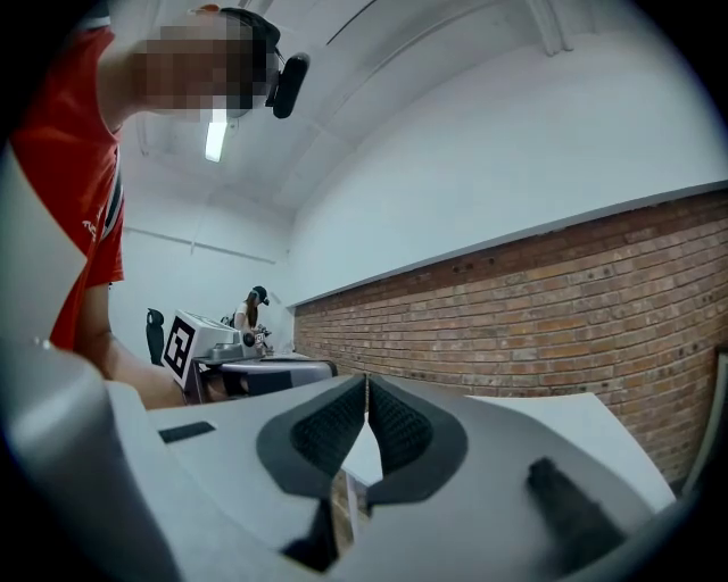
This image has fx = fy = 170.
What's the camera's distance to the surface at <398, 201>? Round it. Don't use digits. one hundred twelve centimetres
I want to know how far the surface at <265, 218> is from the camera. Round it. Don't use digits. two hundred fifty-five centimetres
Who's farther from the camera here, the surface at <276, 349> or the surface at <377, 256>? the surface at <276, 349>
Length of the straight line joining the surface at <366, 138> and the surface at <398, 201>? Round it. Don't use digits. one hundred thirty-one centimetres
dist the surface at <218, 230> to the surface at <313, 349>? Round it. Don't use digits. two hundred twenty-five centimetres
What depth does the camera see the surface at <366, 138> at? Round it. Don't use digits. one hundred sixty-four centimetres
